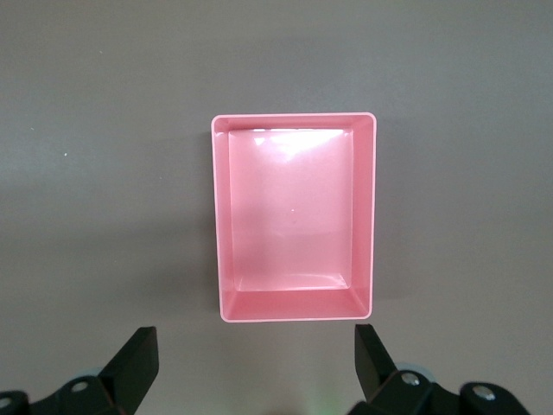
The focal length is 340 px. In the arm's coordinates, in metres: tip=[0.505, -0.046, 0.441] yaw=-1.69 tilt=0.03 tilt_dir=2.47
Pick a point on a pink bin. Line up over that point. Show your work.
Pink bin: pixel (223, 225)
Going straight down, the gripper lands at: (273, 207)
Offset right in the image: about -0.081 m
Offset up in the image: about -0.020 m
Image right, in the arm's axes = (cos(yaw), sin(yaw)) = (cos(-1.69), sin(-1.69)) = (-0.119, -0.993)
Image up, in the arm's axes = (-sin(yaw), cos(yaw)) = (0.993, -0.119)
Move = offset right * image right + offset up * image up = -0.081 * (-0.119, -0.993) + (-0.020) * (0.993, -0.119) = (-0.010, 0.083) m
New position = tip + move = (0.505, -0.046) + (-0.010, 0.083) = (0.495, 0.037) m
Distance to move = sqrt((-0.010)^2 + 0.083^2) = 0.084 m
Lined up to begin with (within 0.02 m)? 0.084 >= 0.02, so no
